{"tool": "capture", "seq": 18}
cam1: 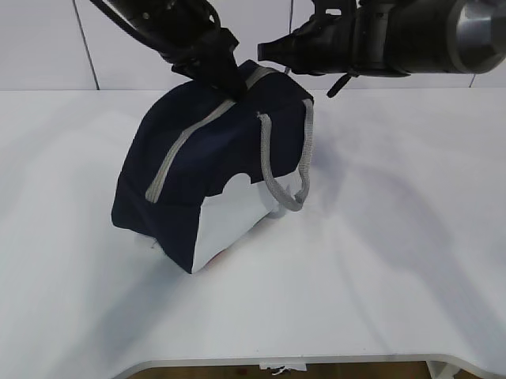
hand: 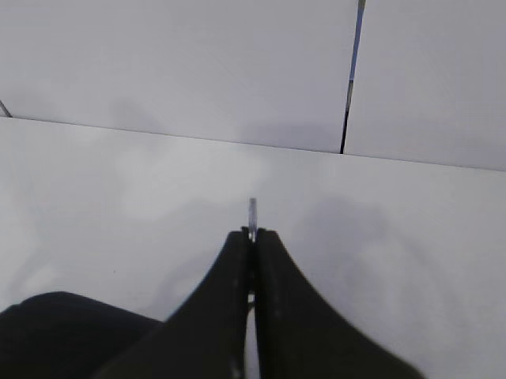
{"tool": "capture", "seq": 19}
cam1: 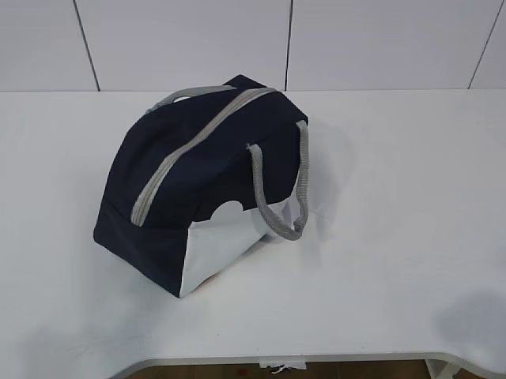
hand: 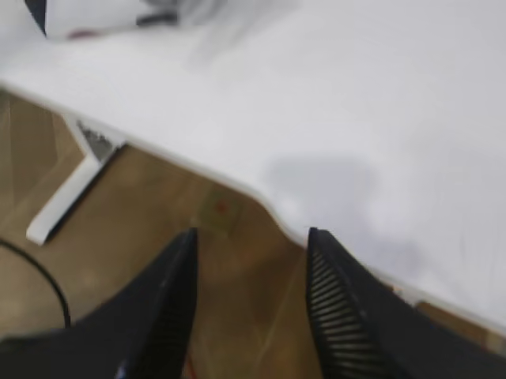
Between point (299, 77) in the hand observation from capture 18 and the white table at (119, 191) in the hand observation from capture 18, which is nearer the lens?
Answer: point (299, 77) in the hand observation from capture 18
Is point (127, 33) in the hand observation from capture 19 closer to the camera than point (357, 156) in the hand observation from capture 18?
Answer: no
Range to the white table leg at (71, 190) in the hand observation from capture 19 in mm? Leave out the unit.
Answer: 1230
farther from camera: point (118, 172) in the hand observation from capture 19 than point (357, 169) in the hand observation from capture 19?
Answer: yes
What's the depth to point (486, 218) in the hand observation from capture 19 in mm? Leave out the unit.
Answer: 345
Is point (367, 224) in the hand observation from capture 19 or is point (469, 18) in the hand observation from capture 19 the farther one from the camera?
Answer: point (469, 18) in the hand observation from capture 19
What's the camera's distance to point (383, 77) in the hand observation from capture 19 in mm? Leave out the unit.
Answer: 429
